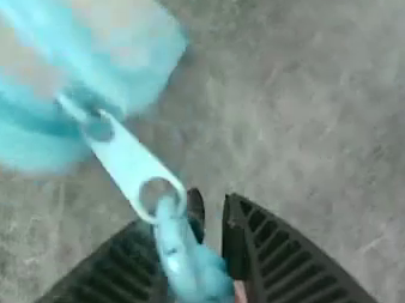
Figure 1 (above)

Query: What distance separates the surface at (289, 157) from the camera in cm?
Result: 29.5
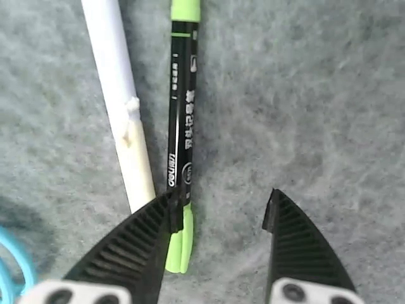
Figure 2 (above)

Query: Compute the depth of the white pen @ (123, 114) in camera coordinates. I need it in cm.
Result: 11.6
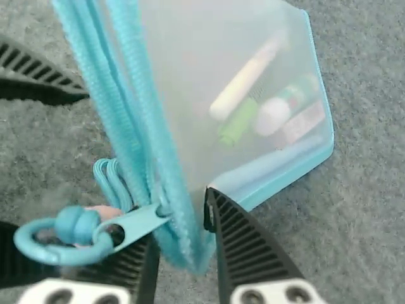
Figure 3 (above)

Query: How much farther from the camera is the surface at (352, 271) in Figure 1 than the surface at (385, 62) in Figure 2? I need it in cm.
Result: 18.6
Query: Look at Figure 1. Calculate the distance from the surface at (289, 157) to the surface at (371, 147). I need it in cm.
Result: 4.9
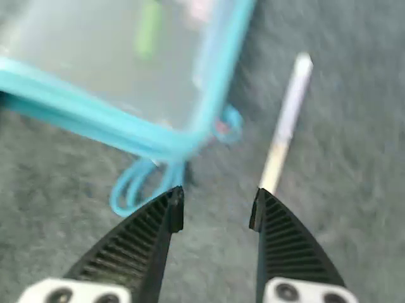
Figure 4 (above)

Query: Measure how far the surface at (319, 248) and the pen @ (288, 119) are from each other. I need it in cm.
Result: 15.3
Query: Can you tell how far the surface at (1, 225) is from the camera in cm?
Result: 23.0
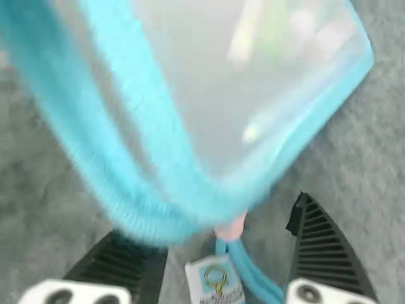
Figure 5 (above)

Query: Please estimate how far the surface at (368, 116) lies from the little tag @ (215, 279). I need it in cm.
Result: 15.8
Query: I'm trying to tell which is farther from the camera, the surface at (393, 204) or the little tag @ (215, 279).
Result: surface at (393, 204)
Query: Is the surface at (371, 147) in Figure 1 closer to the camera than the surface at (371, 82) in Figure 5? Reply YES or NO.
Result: NO
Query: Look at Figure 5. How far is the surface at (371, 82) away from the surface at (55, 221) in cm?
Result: 23.4
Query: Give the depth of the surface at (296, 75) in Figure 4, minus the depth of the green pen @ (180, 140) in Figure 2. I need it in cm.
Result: 11.5
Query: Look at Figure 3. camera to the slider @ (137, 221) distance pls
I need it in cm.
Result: 9.2
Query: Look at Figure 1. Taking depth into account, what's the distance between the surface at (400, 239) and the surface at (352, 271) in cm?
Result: 3.4
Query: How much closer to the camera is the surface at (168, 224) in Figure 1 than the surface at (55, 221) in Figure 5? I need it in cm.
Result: 3.4
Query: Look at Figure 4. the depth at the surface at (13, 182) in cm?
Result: 22.9
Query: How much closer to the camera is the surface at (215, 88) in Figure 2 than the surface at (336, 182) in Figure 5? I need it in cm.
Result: 7.3
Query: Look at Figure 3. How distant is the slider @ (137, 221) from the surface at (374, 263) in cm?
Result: 22.0
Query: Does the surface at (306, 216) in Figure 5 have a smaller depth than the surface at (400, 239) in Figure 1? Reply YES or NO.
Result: YES
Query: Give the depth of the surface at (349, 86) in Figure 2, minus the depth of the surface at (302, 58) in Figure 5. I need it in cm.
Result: -8.5
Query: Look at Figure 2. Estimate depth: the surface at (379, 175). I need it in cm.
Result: 13.1
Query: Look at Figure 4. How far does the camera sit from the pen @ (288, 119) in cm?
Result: 23.2
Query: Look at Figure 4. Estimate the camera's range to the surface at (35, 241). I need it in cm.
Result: 23.2
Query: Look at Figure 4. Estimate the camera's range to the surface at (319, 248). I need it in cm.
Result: 9.3
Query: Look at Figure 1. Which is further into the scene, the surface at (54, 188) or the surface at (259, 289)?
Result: surface at (54, 188)
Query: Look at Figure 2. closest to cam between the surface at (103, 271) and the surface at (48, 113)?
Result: surface at (103, 271)
